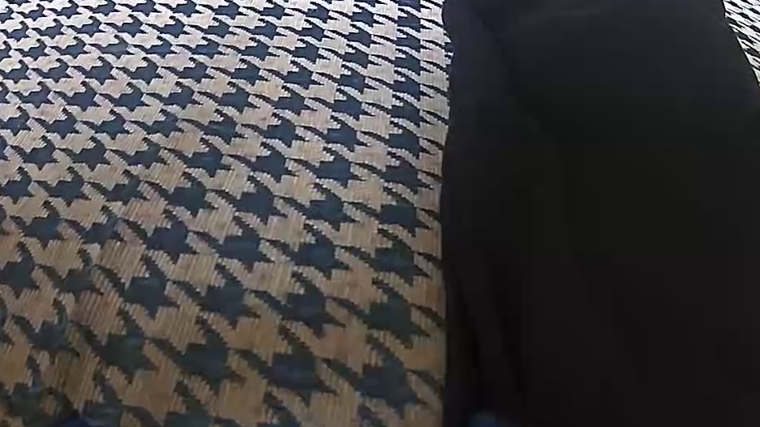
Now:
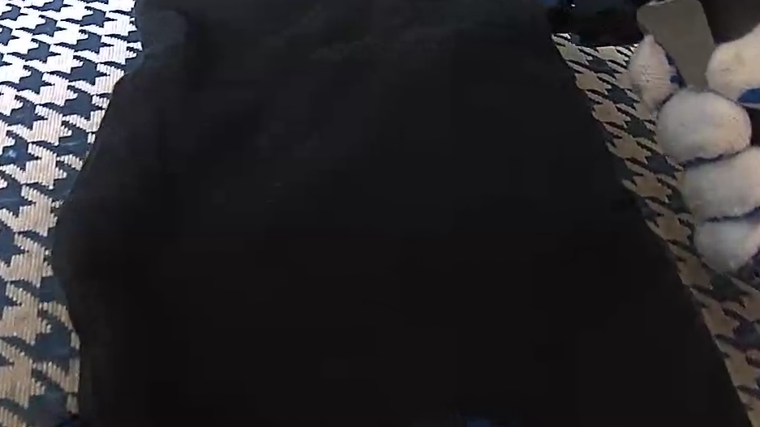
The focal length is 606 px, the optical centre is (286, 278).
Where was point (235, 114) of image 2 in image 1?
out of view
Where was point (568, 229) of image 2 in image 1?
[733, 95]
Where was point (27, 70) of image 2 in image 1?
out of view
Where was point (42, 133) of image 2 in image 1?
out of view
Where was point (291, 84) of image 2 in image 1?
out of view
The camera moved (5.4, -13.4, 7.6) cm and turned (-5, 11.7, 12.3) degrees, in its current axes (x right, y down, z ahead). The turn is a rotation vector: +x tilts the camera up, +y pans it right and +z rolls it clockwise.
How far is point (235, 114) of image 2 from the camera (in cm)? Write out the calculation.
In image 1: out of view, so can't triangulate
Depth ≈ 18.6 cm
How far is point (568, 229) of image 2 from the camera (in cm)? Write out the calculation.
In image 1: (733, 95)
Lens distortion: too large to triangulate
Depth ≈ 17.6 cm
